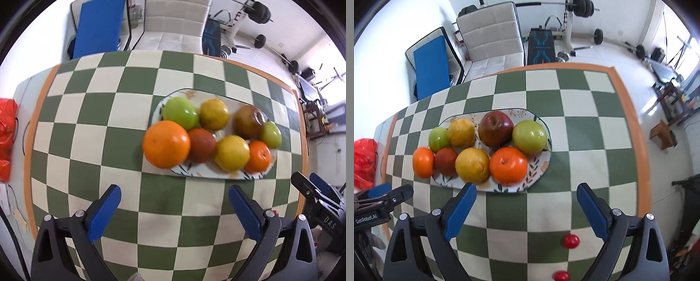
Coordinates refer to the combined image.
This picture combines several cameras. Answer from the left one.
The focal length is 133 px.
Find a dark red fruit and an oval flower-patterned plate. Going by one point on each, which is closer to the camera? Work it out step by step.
Dark red fruit: pixel (201, 144), depth: about 18.0 cm
Oval flower-patterned plate: pixel (207, 172), depth: about 21.4 cm
Depths: 18.0 < 21.4
Closer to the camera: dark red fruit
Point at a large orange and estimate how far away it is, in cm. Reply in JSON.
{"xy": [166, 143], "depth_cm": 15.3}
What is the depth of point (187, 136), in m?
0.168
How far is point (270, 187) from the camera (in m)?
0.247
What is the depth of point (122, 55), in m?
0.254
